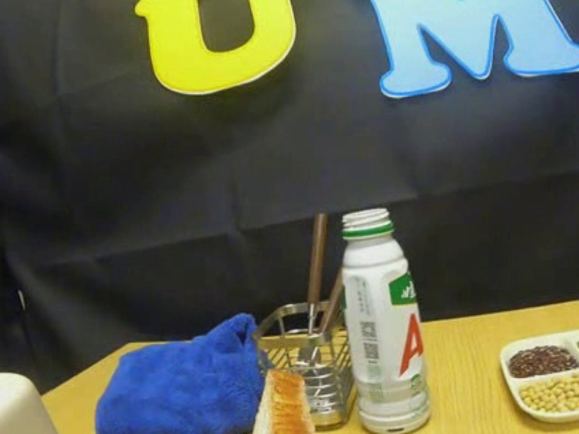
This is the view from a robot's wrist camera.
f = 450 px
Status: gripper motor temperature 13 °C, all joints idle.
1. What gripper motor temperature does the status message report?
13 °C
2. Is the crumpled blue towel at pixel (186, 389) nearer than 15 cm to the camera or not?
no
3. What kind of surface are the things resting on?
A light wooden tabletop
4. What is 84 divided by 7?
12
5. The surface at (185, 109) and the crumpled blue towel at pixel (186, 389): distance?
~56.2 cm
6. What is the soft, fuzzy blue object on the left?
A towel
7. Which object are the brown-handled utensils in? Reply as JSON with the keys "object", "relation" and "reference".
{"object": "brown-handled utensils", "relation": "in", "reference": "metal wire basket"}
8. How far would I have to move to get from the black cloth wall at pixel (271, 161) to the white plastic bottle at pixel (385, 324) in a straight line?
~45.7 cm
